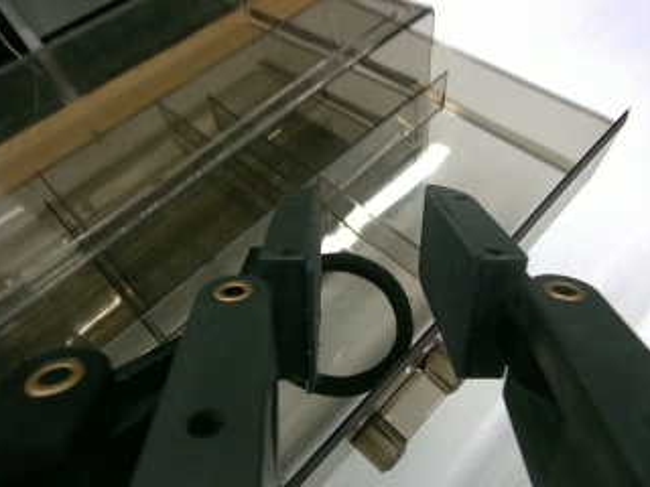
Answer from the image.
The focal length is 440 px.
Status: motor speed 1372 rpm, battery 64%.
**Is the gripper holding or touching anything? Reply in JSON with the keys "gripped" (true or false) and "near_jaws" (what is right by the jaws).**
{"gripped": false, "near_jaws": "black ring"}

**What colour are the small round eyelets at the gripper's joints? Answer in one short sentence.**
The eyelets are a brassy gold colour.

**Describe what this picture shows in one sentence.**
A dark two-jawed gripper is open by a black ring, in front of a smoky transparent organiser with compartments and a pulled-out drawer.

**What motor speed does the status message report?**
The reported motor speed is 1372 rpm.

**Taking the spot at pixel (449, 106) as the reference, how far behind it is the spot at pixel (258, 86) in depth (millimetres)? Answer in a sentence.**
The spot at pixel (258, 86) is farther from the camera than the spot at pixel (449, 106) by 88 mm.

**Compute the depth of the thin dividers at (216, 161) in camera coordinates. In millimetres, please. Answer in a sentence.**
The estimated depth of the thin dividers at (216, 161) from the camera is 147 mm.

**Can you measure the spot at pixel (258, 86) to the spot at pixel (622, 67) (millimetres)? Reply in plain English.**
Straight-line distance, the spot at pixel (258, 86) to the spot at pixel (622, 67): 248 mm.

**Between the spot at pixel (449, 106) and the thin dividers at (216, 161), how far is it (millimetres)? Answer in a sentence.**
The distance of the thin dividers at (216, 161) from the spot at pixel (449, 106) is about 101 mm.

